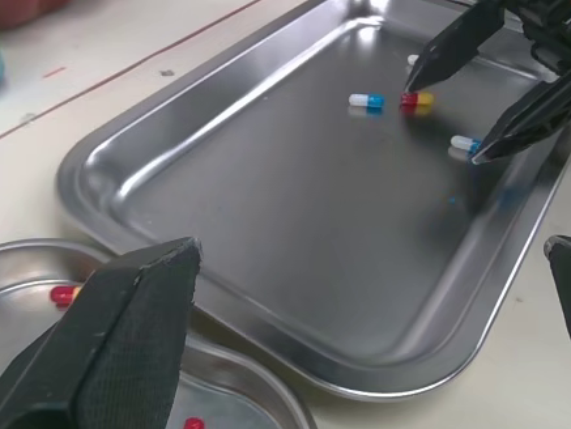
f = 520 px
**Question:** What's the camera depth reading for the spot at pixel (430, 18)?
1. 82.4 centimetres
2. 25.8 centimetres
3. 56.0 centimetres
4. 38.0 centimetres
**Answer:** 4.

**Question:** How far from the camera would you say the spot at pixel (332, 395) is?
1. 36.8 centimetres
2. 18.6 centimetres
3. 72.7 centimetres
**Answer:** 2.

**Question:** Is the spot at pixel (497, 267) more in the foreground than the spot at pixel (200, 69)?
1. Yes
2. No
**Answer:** 1.

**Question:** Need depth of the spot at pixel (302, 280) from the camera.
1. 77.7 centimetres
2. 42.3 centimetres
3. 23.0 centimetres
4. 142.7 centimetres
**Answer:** 3.

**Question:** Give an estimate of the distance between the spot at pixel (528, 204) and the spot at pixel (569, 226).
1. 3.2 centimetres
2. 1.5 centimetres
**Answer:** 1.

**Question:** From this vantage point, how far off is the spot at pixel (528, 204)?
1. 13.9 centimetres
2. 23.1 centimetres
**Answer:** 2.

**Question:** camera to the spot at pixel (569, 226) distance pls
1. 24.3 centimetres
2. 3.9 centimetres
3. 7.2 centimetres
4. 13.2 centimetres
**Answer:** 1.

